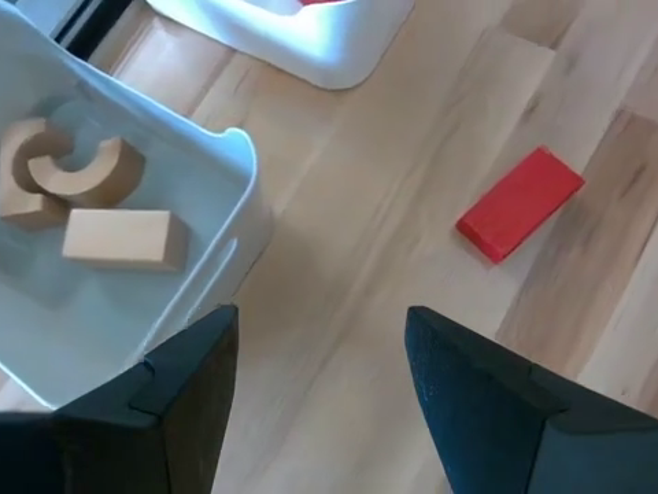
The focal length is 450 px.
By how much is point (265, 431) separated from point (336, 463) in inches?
1.60

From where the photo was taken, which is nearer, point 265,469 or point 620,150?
point 265,469

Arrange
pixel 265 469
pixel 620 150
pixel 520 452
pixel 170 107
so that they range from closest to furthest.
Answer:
pixel 520 452, pixel 265 469, pixel 620 150, pixel 170 107

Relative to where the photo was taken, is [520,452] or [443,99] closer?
[520,452]

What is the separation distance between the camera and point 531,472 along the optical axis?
65mm

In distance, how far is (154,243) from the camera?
23.4 cm

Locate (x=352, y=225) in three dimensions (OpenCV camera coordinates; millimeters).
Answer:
(13, -12, 262)

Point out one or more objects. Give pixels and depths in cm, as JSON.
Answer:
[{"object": "red brick", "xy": [518, 203], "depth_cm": 24.3}]

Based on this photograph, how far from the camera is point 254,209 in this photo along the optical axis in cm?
19.9

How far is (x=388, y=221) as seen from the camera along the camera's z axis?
26.1 centimetres

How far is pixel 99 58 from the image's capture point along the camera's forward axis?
0.30m

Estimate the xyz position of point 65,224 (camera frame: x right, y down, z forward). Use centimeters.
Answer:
(-16.3, -1.4, 26.0)

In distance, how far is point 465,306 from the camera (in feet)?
0.81

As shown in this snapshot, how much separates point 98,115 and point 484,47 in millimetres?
254

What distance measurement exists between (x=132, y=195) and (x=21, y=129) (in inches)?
2.99

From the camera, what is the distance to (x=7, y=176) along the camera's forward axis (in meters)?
0.25

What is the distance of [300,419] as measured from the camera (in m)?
0.24

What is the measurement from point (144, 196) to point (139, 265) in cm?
5.2
